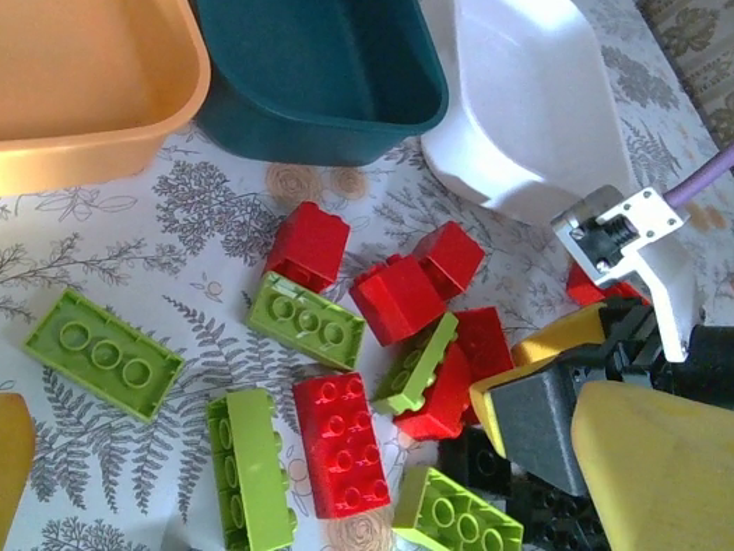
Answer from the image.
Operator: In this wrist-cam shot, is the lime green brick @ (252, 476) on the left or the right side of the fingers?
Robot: left
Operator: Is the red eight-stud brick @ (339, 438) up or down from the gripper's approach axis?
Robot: down
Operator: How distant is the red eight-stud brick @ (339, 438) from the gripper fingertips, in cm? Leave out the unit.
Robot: 18.5
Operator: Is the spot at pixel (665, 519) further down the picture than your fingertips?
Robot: yes
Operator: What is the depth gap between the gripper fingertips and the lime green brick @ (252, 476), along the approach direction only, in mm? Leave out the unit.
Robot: 87
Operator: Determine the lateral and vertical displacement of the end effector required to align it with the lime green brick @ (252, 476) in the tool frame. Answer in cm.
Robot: left by 1.8, down by 12.4
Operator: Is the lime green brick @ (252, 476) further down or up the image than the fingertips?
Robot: down
